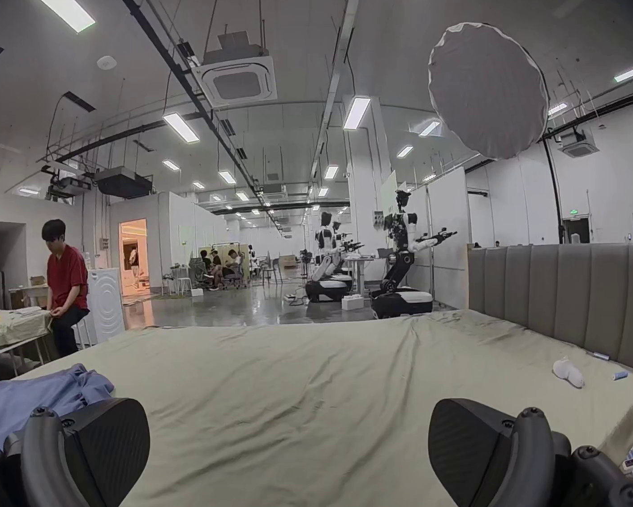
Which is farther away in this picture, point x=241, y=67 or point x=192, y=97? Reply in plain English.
That would be point x=192, y=97.

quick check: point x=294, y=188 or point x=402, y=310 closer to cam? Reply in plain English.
point x=402, y=310

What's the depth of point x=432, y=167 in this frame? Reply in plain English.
The camera is 8.88m from point x=432, y=167.

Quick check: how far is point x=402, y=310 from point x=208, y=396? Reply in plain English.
2.48m

